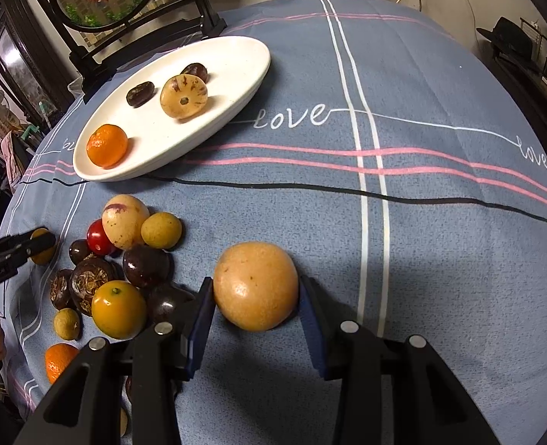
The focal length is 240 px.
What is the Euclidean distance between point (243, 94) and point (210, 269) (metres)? About 0.130 metres
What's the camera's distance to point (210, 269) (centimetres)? About 13.9 centimetres
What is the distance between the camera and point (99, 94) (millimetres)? About 364 millimetres
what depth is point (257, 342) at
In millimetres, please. About 113 millimetres
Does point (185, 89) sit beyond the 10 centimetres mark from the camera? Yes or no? Yes
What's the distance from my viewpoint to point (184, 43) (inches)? About 14.8 inches
